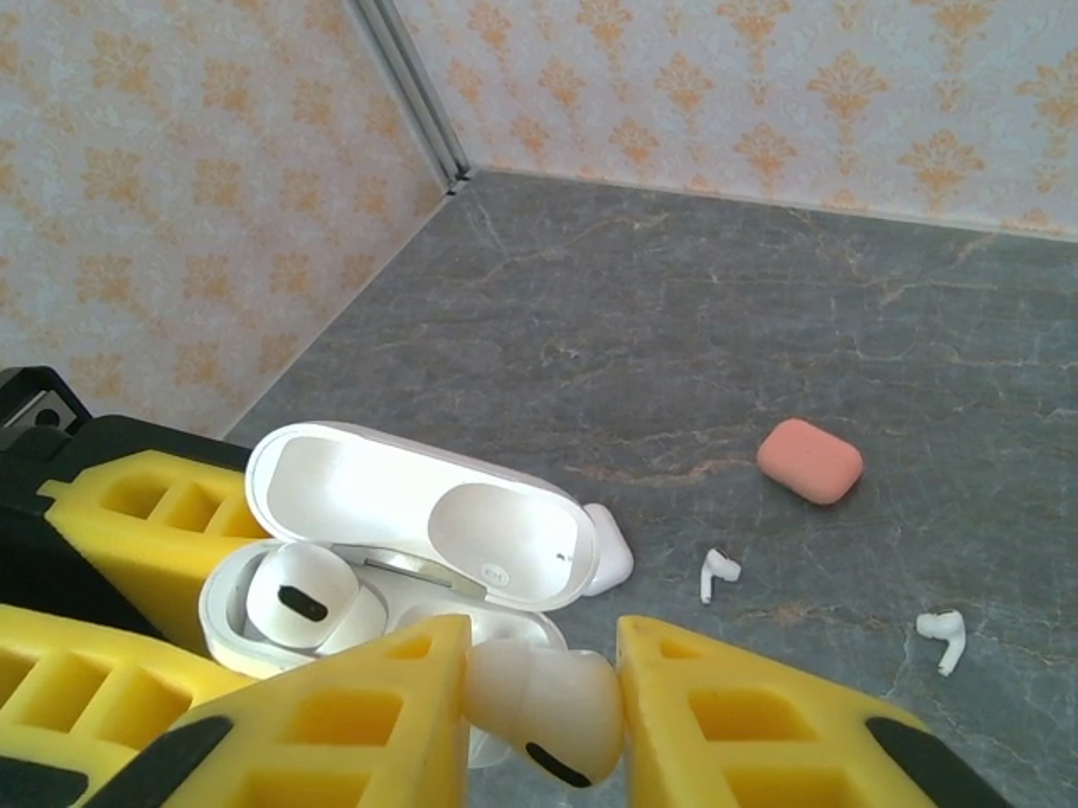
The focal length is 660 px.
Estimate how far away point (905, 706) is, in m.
0.333
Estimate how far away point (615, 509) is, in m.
0.460
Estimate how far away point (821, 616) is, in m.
0.372
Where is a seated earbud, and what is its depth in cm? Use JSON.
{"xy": [295, 598], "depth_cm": 9.9}
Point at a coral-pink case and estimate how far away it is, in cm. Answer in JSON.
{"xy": [811, 460], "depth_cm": 41.1}
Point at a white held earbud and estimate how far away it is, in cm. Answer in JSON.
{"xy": [536, 706], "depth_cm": 8.4}
